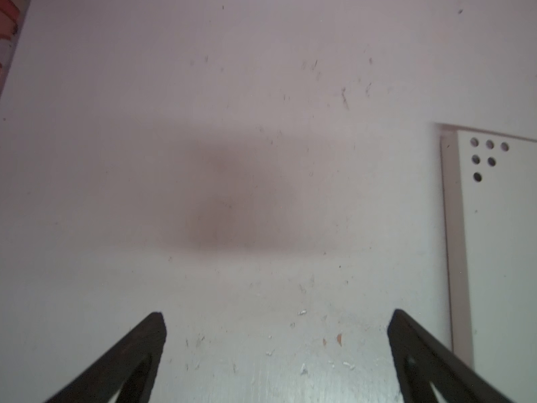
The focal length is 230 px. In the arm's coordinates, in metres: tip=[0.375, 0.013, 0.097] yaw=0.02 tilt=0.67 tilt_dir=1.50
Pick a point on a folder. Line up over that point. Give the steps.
Folder: at (524, 226)
Going straight down, the gripper lands at: (262, 290)
Gap right in the image ≈ 0.236 m
Gap up in the image ≈ 0.046 m
Image right, in the arm's axes = (cos(yaw), sin(yaw)) = (cos(0.02), sin(0.02)) = (1.000, 0.020)
Image up, in the arm's axes = (-sin(yaw), cos(yaw)) = (-0.020, 1.000)
Move = gap right × image right + gap up × image up = 0.236 × (1.000, 0.020) + 0.046 × (-0.020, 1.000) = (0.235, 0.051) m
Goal = tip + move = (0.375, 0.013) + (0.235, 0.051) = (0.610, 0.064) m
Length of the move = √(0.235² + 0.051²) = 0.240 m
Lined up before the move (within 0.02 m)? 0.240 ≥ 0.02, so no
